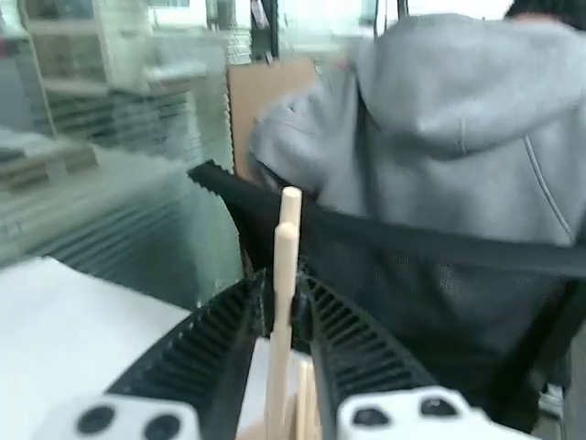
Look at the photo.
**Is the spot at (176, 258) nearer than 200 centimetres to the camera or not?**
Yes

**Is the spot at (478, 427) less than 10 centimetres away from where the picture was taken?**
Yes

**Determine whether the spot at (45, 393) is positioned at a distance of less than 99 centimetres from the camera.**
Yes

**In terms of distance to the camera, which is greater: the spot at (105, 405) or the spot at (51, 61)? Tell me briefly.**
The spot at (51, 61), I'd say.

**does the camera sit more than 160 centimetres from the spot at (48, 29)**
No

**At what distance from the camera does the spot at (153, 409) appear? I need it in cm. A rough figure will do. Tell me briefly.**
Estimated at 7 centimetres.

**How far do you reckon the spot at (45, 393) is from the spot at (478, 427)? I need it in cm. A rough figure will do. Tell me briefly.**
48 centimetres or so.

